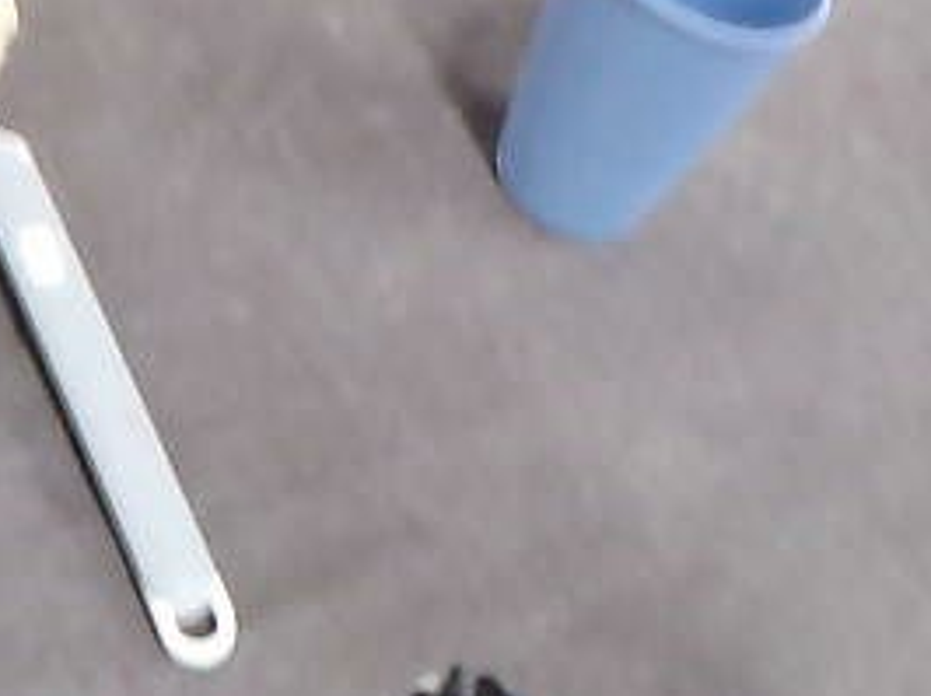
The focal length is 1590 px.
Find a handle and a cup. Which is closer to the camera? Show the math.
Handle: at (78, 354), depth ~ 41.9 cm
Cup: at (600, 78), depth ~ 46.7 cm
Comparison: 41.9 < 46.7
Answer: handle
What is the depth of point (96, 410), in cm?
41.3
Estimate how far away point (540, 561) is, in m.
0.448
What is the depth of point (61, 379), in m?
0.417
